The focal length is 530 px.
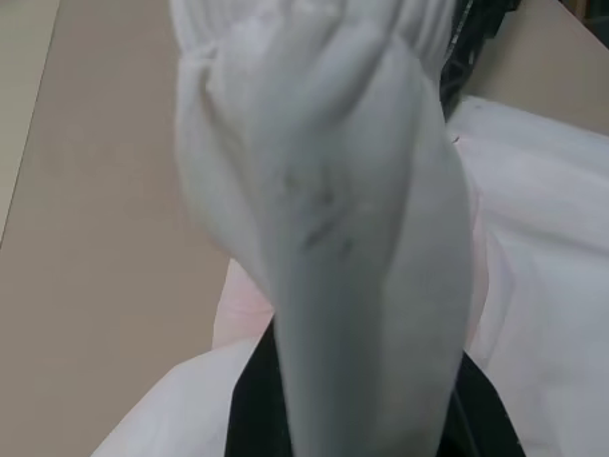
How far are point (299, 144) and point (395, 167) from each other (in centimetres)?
1.3

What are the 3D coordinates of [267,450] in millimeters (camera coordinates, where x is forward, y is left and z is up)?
(63, 4, -27)

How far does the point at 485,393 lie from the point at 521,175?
209mm

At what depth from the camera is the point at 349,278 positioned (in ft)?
0.206

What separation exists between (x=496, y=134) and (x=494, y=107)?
20mm

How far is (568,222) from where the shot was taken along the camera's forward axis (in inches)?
9.41

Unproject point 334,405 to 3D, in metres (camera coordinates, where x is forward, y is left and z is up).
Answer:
(0.062, -0.004, -0.021)

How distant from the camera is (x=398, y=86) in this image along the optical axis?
64 millimetres

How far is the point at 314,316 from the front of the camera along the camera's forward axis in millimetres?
63

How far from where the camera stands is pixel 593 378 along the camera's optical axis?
0.641ft

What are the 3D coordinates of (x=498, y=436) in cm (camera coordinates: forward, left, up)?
(6.5, -2.4, -2.6)

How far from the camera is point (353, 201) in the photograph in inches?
2.39

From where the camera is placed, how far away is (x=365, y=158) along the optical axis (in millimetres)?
61

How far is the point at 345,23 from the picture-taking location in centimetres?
6.6

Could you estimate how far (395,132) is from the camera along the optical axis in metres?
0.064
